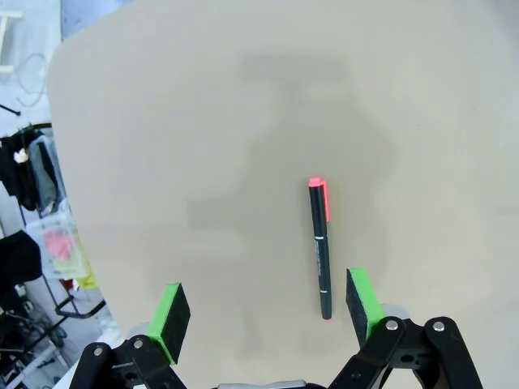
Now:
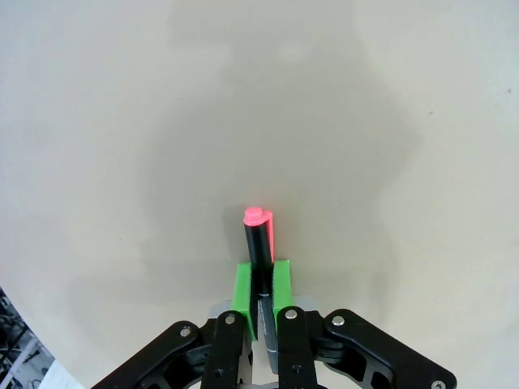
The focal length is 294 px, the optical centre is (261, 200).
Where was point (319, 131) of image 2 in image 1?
[354, 134]
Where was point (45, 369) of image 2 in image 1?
[58, 378]
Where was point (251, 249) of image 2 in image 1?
[312, 203]
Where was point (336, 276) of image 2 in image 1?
[364, 231]
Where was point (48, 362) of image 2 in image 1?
[62, 371]
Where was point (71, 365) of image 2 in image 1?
[132, 325]
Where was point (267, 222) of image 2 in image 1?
[322, 185]
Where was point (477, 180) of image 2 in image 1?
[454, 169]
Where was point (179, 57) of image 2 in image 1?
[277, 87]
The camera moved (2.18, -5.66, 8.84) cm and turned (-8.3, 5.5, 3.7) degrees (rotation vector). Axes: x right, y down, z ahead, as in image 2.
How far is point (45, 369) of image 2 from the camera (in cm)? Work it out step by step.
Same point in image 1: (58, 378)
Lens distortion: too large to triangulate
Estimated depth ~ 182.1 cm
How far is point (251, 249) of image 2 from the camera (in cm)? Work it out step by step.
Same point in image 1: (312, 203)
Lens distortion: small
Without the rotation = (312, 203) rotated by (8.3, -5.5, -3.7) degrees = (282, 158)
Disparity in y = 158 - 249 = -91 px
Pixels from centre = 158 - 200 = -42 px
Depth = (focal length * move down - pixels from centre * move ahead) / disparity = (294 * (-5.66) - (-42) * 8.84) / (-91) = (-1664.04 - (-371.28)) / (-91) = -1292.76 / (-91) = 14.2 cm
